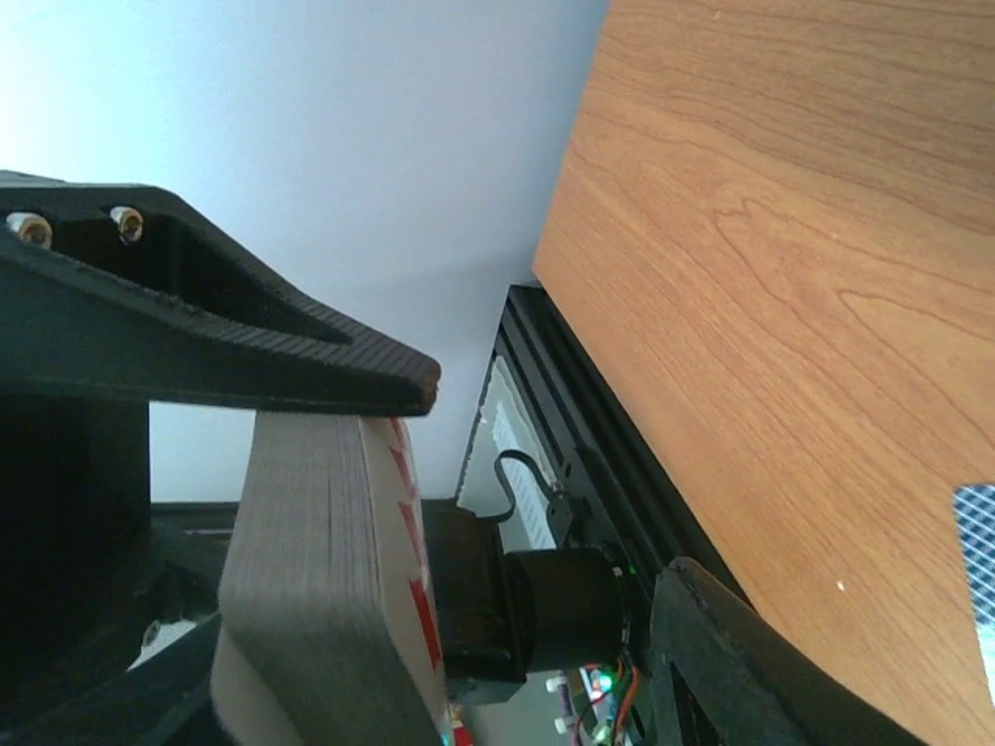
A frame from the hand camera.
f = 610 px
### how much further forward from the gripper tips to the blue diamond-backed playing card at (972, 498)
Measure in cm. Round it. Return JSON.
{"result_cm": 7}

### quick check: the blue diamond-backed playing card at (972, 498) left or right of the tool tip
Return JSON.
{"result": "right"}

